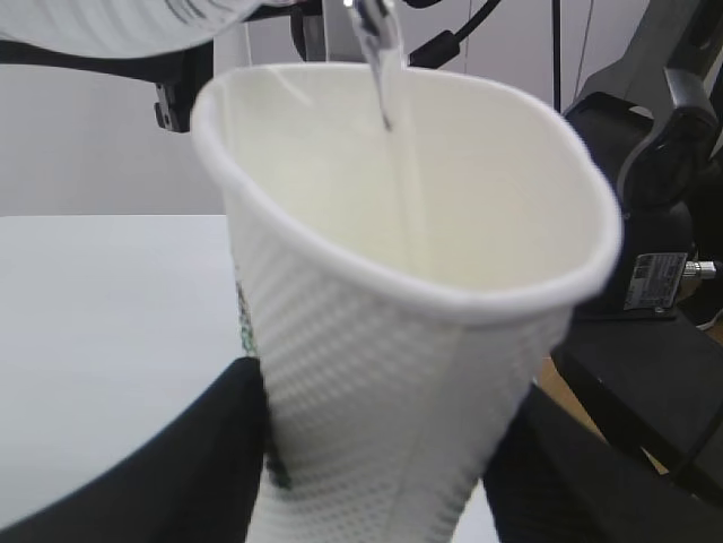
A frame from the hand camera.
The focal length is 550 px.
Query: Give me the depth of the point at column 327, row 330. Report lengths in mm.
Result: Maybe 76 millimetres.
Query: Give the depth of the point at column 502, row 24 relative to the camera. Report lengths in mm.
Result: The camera is 2022 millimetres from the point at column 502, row 24.
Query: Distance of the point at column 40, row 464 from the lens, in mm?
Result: It's roughly 365 millimetres from the lens.
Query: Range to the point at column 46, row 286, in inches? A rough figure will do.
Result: I'd say 22 inches.
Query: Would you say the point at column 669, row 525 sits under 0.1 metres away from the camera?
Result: yes
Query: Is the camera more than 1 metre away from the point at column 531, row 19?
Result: yes
